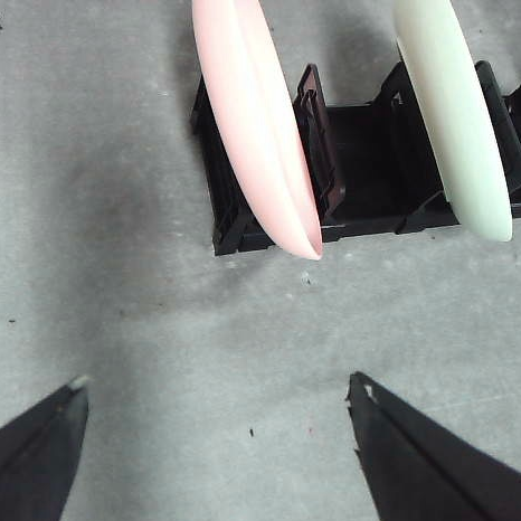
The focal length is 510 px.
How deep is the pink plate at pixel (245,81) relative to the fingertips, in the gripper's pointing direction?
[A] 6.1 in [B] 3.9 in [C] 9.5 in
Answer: A
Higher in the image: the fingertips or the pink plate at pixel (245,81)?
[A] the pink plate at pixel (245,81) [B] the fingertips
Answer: A
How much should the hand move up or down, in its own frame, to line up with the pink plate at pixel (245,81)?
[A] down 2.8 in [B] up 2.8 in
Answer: B
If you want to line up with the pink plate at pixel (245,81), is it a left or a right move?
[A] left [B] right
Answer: B
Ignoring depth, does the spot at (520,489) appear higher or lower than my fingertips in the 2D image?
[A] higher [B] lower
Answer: B
